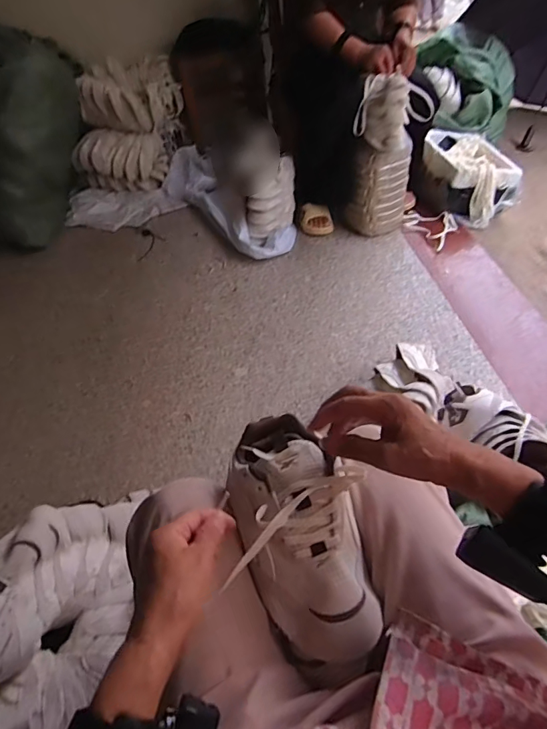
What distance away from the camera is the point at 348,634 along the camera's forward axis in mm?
399

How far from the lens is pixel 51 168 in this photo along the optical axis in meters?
1.56

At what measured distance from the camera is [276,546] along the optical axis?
431mm

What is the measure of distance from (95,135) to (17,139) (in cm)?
29.9

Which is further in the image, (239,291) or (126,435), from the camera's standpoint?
(239,291)

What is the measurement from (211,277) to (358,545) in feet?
3.61

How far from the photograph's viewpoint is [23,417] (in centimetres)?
107.1

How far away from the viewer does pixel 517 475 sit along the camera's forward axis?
34.6 cm

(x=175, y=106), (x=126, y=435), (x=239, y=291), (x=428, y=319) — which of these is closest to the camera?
(x=126, y=435)

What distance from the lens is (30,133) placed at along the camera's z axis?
1437 millimetres

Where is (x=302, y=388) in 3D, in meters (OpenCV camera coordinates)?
(0.072, 0.059, 1.096)

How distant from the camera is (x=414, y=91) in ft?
4.08

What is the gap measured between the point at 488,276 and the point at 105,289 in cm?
117.1

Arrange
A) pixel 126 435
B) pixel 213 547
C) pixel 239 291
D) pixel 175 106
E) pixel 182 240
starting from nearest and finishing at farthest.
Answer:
pixel 213 547 < pixel 126 435 < pixel 239 291 < pixel 182 240 < pixel 175 106

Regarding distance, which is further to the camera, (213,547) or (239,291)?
(239,291)

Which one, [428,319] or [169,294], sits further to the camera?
[169,294]

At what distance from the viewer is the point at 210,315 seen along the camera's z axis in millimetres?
1298

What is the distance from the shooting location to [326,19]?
1288mm

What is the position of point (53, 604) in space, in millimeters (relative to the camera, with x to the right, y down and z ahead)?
(-330, 360, 661)

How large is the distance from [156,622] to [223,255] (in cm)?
128.2

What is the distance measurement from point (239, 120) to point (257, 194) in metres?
0.80

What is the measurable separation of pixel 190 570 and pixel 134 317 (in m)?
1.06

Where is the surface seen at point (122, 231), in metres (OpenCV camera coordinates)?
(-0.551, -0.485, 1.602)
